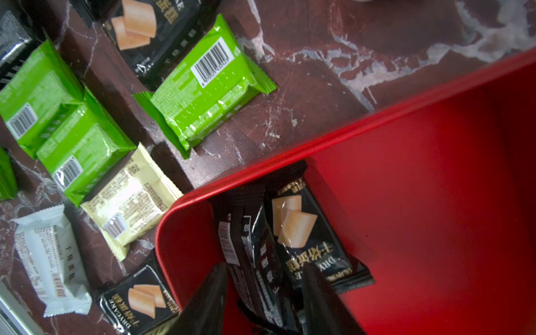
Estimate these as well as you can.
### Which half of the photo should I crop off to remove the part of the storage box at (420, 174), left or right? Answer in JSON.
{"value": "right"}

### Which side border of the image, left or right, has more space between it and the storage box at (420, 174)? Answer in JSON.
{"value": "left"}

